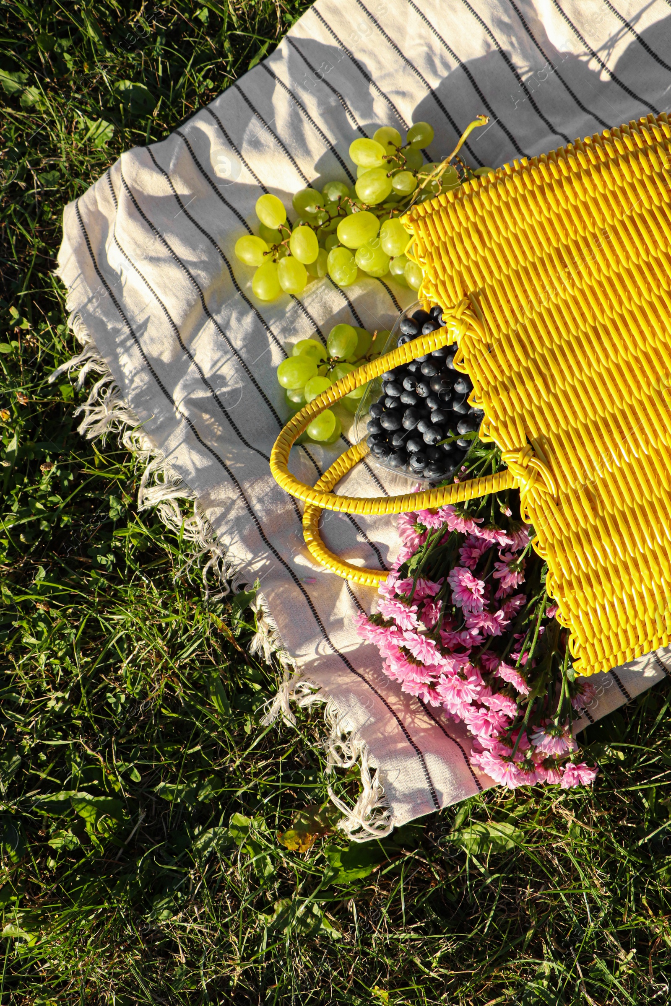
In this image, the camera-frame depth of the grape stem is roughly 57.2 cm.
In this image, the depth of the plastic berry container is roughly 56.7 cm.
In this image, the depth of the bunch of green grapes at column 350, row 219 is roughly 60.0 cm.
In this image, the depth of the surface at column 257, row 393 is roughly 63.5 cm.
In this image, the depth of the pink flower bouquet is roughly 53.9 cm.
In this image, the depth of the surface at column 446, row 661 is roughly 52.1 cm.
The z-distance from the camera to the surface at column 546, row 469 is 47.5 cm.
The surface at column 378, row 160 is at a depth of 61.2 cm.
